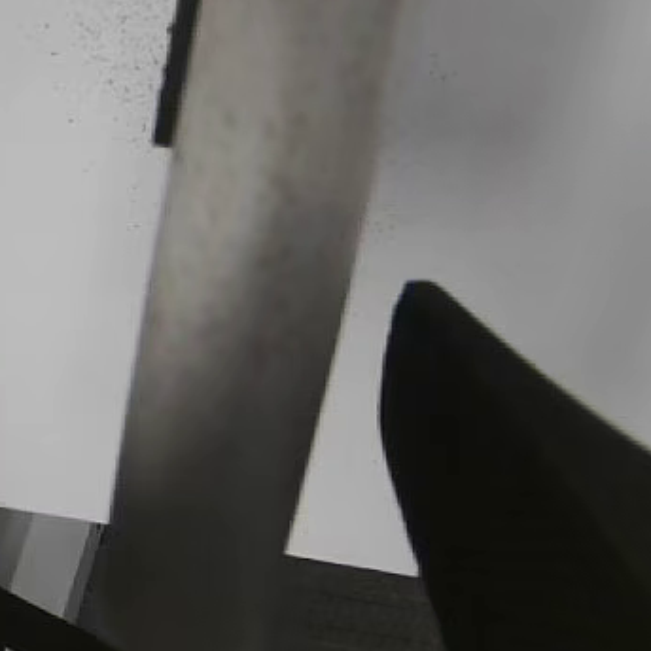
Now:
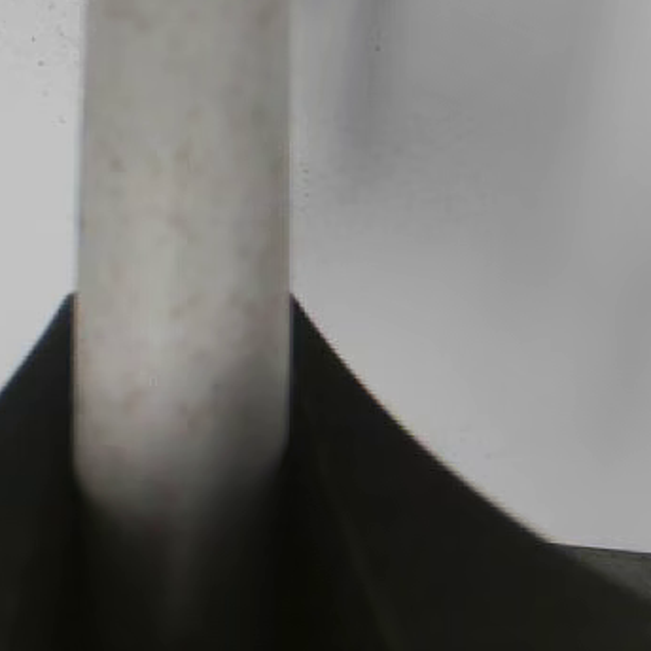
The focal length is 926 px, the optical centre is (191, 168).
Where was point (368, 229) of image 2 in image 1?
[403, 269]
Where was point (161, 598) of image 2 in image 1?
moved
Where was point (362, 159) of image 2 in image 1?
[408, 194]
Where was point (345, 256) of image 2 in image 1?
[374, 294]
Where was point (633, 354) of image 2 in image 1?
out of view
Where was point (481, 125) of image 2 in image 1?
[548, 170]
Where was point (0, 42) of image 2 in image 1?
[10, 26]
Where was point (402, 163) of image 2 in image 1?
[452, 202]
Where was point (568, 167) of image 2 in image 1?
[636, 224]
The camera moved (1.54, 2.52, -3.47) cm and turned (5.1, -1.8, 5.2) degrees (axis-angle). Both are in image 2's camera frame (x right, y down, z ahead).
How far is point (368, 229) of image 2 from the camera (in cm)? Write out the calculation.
Match in image 1: (403, 269)
Lens distortion: small
With the camera's turn undone = (403, 269) rotated by (-5.1, 1.8, -5.2) degrees = (449, 333)
Disparity in y = 333 − 229 = 104 px
Pixels from centre = 333 − 168 = 165 px
Depth = (focal length × move down − pixels from centre × move ahead) / disparity = (926 × 2.52 − 165 × (-3.47)) / 104 = (2333.52 − (-572.55)) / 104 = 2906.07 / 104 = 27.9 cm
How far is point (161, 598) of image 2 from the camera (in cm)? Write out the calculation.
Match in image 1: it moved, so can't triangulate
Depth ≈ 8.3 cm
